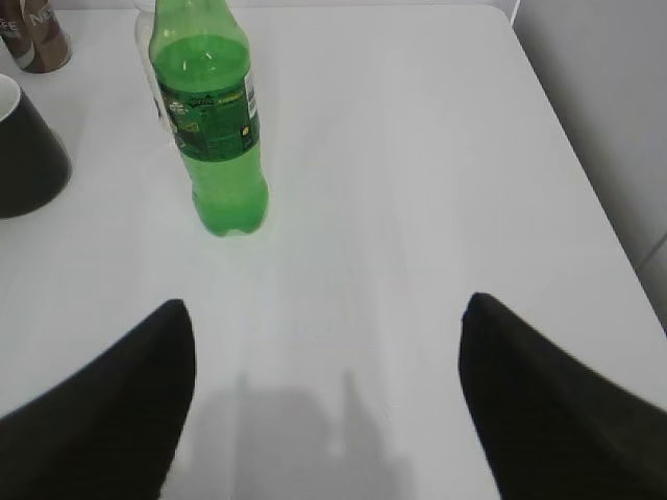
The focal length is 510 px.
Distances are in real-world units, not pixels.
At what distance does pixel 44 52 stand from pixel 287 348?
401mm

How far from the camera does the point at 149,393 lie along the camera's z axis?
95 mm

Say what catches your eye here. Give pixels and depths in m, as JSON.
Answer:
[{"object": "sprite", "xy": [211, 125], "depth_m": 0.302}]

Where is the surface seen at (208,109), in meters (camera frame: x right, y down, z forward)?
(-0.072, -0.069, 0.292)

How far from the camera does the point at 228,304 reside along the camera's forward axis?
0.380m

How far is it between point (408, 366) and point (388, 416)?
0.121 feet

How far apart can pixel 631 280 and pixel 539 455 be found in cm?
35.6

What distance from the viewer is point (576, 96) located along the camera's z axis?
0.542m

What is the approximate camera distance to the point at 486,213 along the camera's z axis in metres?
0.429

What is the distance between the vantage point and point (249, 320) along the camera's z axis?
372 mm

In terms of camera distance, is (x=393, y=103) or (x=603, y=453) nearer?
(x=603, y=453)

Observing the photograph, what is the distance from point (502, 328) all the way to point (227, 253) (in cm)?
33.2

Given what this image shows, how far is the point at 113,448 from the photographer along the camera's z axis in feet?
0.262

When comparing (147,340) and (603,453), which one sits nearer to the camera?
(603,453)

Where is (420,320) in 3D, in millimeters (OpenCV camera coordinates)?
(61, 64, 368)

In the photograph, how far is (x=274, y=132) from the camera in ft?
1.639

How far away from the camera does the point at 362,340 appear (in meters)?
0.360

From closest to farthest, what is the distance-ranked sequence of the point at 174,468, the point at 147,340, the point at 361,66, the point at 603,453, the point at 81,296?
the point at 603,453
the point at 147,340
the point at 174,468
the point at 81,296
the point at 361,66
